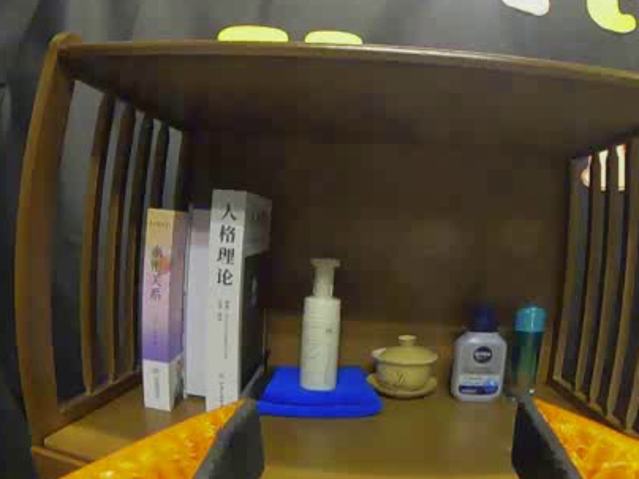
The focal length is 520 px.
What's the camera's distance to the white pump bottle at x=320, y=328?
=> 58.3 cm
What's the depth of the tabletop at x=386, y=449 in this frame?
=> 45.3 cm
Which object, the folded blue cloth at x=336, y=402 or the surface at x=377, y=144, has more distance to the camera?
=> the surface at x=377, y=144
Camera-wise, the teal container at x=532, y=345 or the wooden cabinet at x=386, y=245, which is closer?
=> the teal container
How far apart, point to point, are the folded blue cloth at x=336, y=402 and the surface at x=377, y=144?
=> 38.5 cm
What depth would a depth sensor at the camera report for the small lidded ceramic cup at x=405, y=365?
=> 58.2 cm
